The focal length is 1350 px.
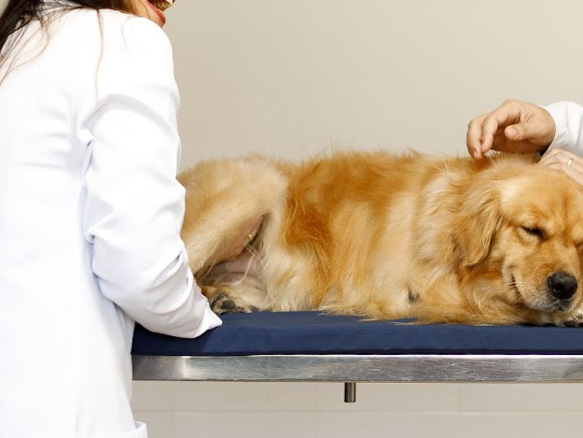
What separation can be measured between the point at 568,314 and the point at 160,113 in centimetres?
80

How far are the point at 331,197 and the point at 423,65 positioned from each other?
1.01m

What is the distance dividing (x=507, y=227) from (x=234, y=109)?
4.99 ft

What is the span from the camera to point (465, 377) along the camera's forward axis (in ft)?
7.38

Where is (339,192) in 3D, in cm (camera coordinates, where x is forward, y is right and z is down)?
(294, 10, -6)

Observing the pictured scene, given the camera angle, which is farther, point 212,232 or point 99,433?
point 212,232

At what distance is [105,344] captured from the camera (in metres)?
2.20

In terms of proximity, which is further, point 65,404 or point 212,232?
point 212,232

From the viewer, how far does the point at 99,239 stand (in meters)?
2.14

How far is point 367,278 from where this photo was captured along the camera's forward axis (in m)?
2.76

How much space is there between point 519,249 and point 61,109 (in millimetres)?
870

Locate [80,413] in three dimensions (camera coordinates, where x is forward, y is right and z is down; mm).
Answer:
(2160, -326, 303)

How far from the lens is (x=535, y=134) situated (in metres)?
2.86

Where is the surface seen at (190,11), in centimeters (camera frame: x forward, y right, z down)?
(389, -28, -59)

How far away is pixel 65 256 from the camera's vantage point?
85.7 inches

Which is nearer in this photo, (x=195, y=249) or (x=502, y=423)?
(x=195, y=249)

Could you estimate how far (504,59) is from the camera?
3790mm

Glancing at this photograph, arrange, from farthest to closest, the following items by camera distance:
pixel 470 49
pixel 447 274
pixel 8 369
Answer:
pixel 470 49 > pixel 447 274 > pixel 8 369

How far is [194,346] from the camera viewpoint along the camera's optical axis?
2339 mm

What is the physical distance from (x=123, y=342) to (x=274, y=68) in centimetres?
174

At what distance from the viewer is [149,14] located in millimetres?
2427

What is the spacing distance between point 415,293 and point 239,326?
43 cm

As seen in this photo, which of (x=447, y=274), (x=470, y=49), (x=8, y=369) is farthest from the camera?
(x=470, y=49)
